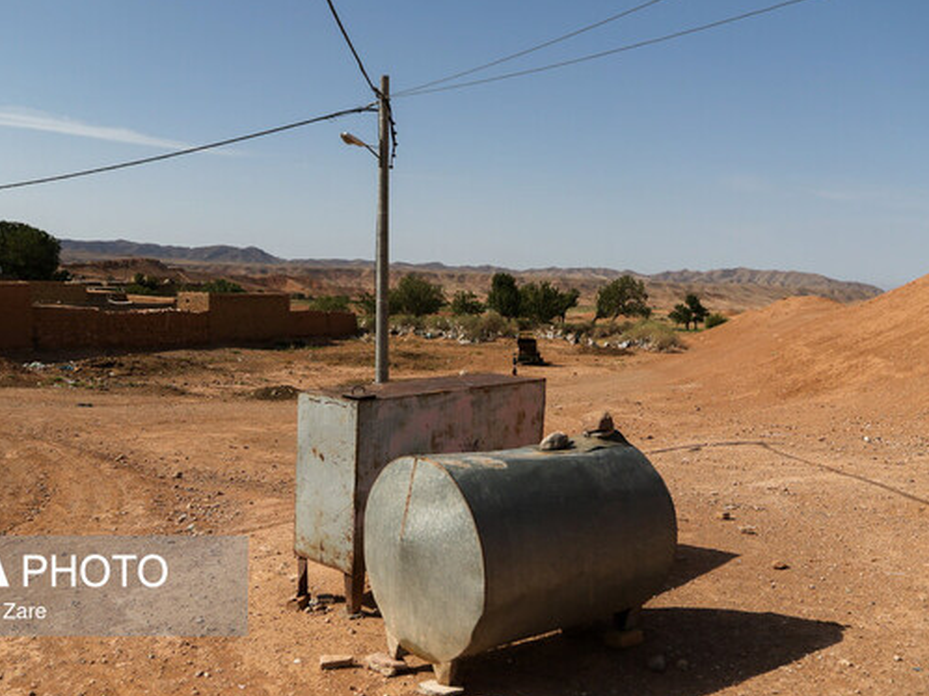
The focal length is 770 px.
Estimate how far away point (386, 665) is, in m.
5.176
